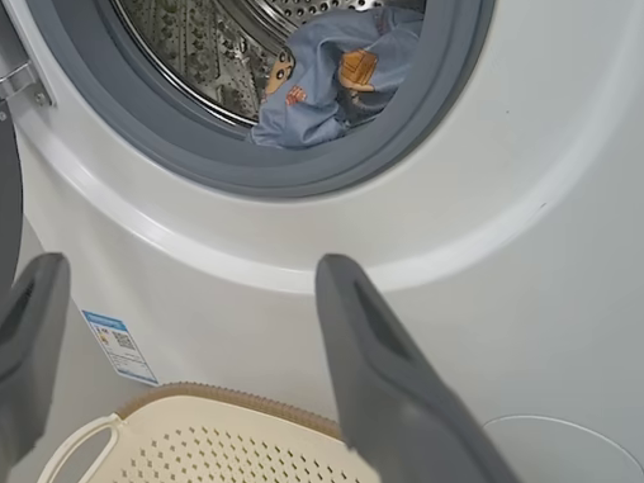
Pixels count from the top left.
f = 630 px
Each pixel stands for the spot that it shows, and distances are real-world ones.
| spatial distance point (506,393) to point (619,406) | 6 centimeters. |
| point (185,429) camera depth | 53 centimeters. |
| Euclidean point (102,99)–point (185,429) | 28 centimeters. |
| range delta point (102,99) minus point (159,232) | -7 centimeters. |
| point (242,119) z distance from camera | 48 centimeters. |
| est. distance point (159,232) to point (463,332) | 24 centimeters. |
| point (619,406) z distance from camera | 40 centimeters. |
